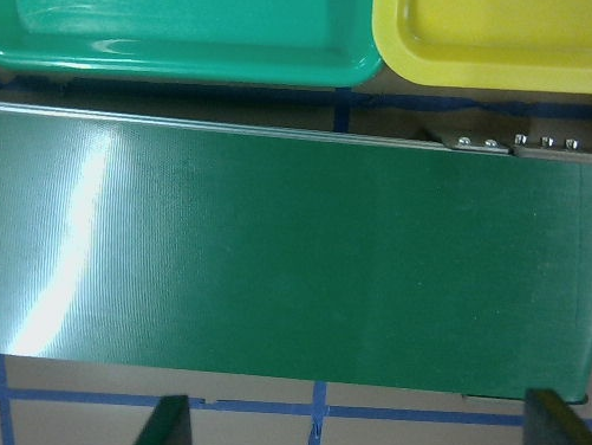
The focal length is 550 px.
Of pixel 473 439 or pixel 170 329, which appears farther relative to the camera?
pixel 473 439

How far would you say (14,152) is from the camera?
0.990ft

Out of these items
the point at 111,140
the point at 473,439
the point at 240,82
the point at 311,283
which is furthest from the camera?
the point at 473,439

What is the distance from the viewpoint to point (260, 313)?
32.7 centimetres

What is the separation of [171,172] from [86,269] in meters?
0.079

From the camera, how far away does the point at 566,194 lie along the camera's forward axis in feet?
0.974

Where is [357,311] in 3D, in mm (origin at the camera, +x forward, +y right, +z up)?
(325, 36, -53)

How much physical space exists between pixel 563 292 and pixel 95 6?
1.082 ft

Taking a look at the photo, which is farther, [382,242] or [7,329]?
[7,329]

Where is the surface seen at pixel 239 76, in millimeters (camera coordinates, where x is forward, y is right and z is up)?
(327, -34, 87)

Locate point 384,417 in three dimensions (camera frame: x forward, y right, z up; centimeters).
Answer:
(43.2, 6.9, -15.2)

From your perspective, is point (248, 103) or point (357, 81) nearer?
point (357, 81)

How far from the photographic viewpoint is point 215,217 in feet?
1.016

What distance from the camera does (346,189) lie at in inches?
11.86

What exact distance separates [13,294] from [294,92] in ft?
0.686

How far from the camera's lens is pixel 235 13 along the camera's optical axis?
0.338 m

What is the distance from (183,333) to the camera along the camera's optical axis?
33.3 cm

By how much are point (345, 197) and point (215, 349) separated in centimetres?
12.3

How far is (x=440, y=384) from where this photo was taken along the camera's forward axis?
33.7 centimetres

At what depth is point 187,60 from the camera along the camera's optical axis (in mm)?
328

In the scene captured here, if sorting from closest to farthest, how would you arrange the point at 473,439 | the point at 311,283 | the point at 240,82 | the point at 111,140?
the point at 111,140
the point at 311,283
the point at 240,82
the point at 473,439

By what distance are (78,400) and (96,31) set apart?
27.8 cm
